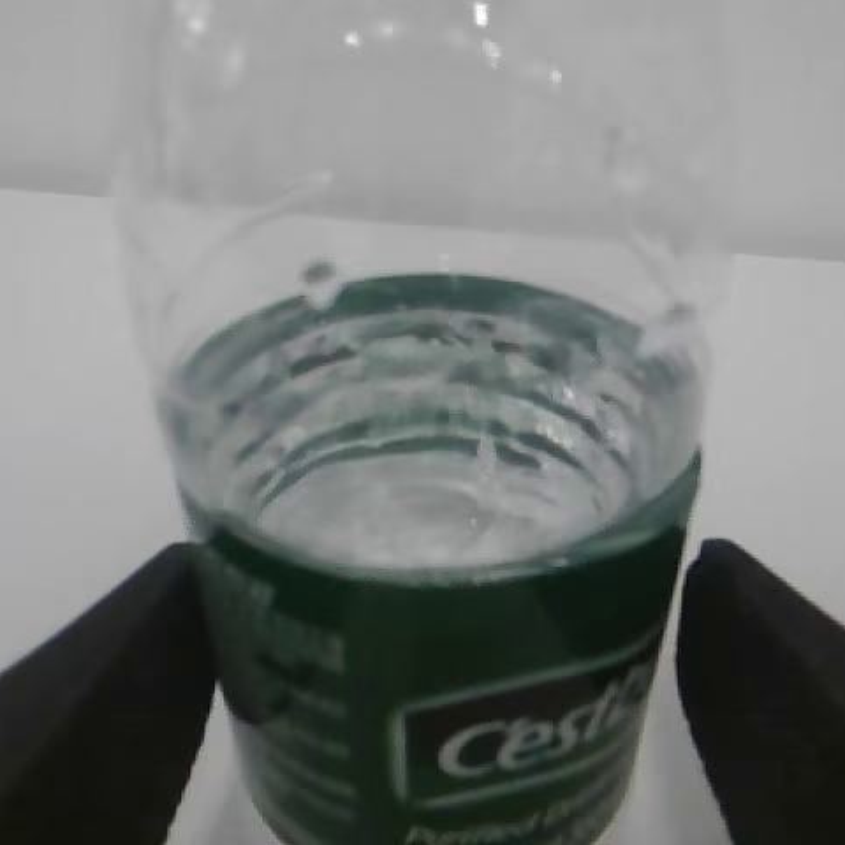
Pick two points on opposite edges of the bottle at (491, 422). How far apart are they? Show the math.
Physical span ≈ 14.5 cm
Opposite edges: (162, 422), (699, 422)
Apparent span = 699 - 162 = 537 px
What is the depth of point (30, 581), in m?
0.186
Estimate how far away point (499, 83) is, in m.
0.328
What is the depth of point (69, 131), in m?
0.372
